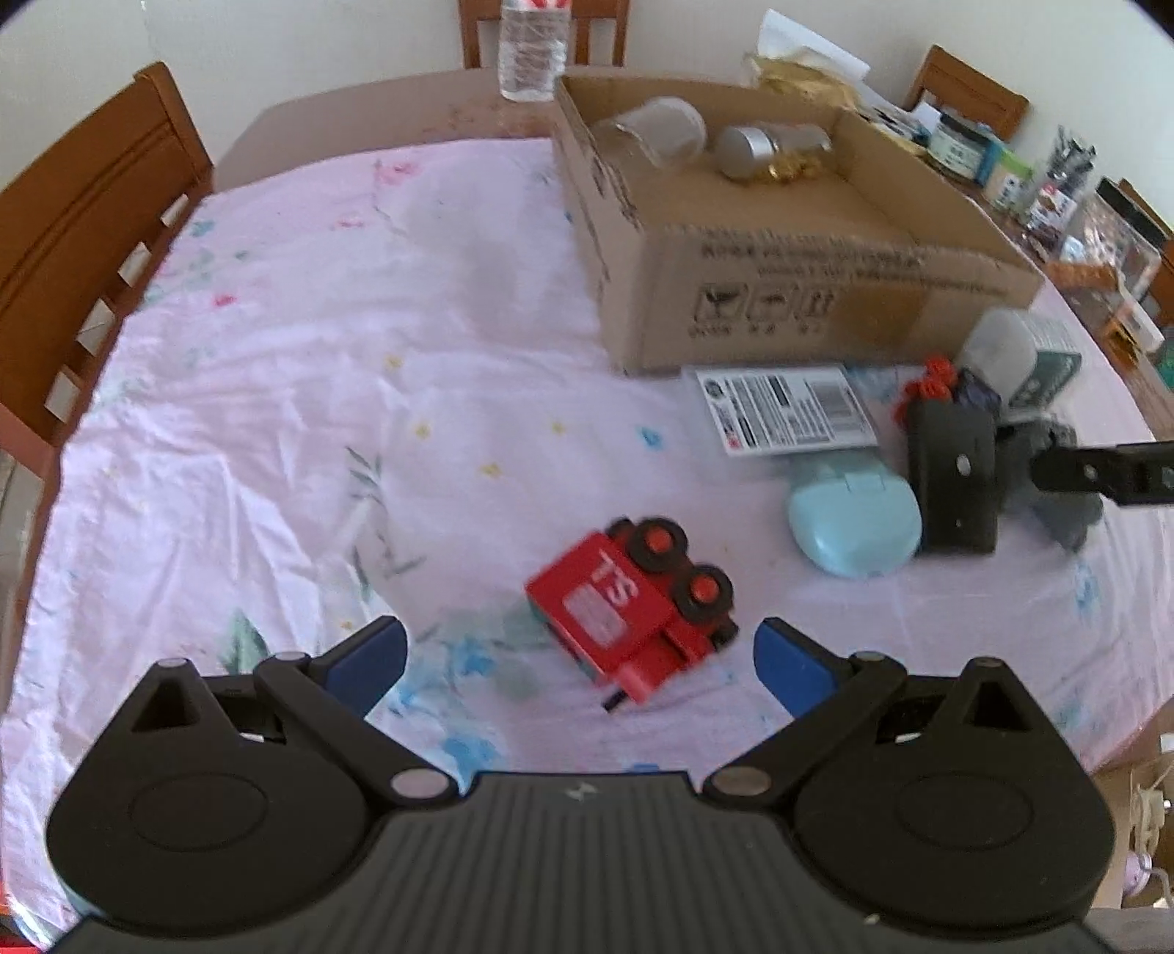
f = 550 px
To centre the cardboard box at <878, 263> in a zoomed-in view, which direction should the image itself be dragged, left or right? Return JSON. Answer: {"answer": "left"}
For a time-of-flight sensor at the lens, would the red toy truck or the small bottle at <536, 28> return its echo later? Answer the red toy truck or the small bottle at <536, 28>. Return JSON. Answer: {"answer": "the small bottle"}
